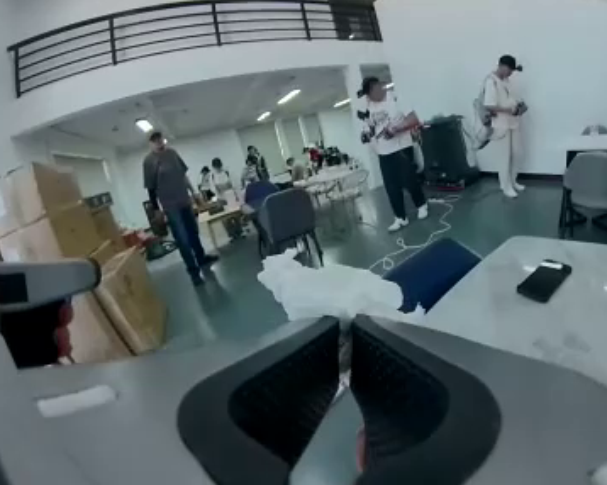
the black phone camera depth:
0.41 meters.
